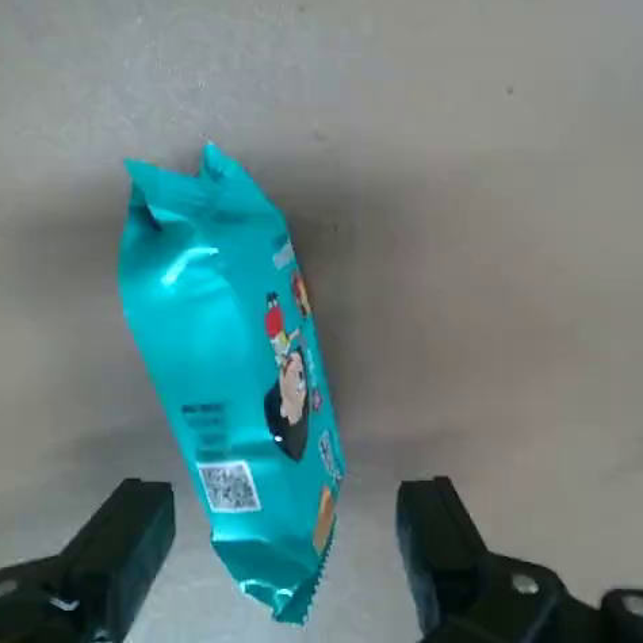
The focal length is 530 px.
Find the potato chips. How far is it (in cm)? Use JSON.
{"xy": [230, 387], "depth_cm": 12.6}
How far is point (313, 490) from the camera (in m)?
0.15
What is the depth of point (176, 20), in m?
0.14
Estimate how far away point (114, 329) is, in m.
0.17
